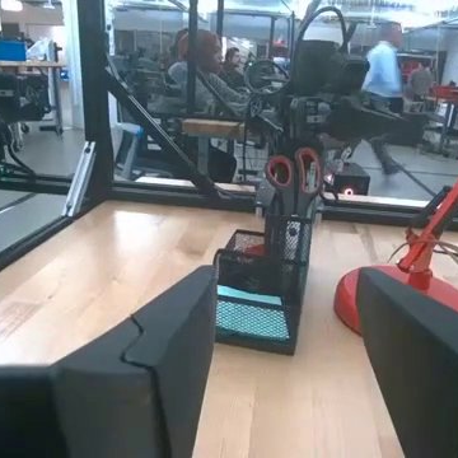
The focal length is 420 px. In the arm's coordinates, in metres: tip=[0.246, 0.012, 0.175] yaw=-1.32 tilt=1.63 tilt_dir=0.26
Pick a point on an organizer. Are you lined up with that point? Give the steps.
Organizer: pixel (262, 262)
Spot straight below the gripper: below the picture
Gap right in the picture: about 0.012 m
Gap up in the picture: about 0.346 m
Picture right, in the arm's axes = (cos(yaw), sin(yaw)) = (cos(-1.32), sin(-1.32)) = (0.248, -0.969)
Picture up, in the arm's axes = (-sin(yaw), cos(yaw)) = (0.969, 0.248)
Move = gap right * picture right + gap up * picture up = 0.012 * (0.248, -0.969) + 0.346 * (0.969, 0.248) = (0.338, 0.074) m
Target = tip + move = (0.246, 0.012) + (0.338, 0.074) = (0.584, 0.086) m
Distance to move = sqrt(0.338^2 + 0.074^2) = 0.346 m
Lined up (within 0.02 m)? 0.346 >= 0.02, so no
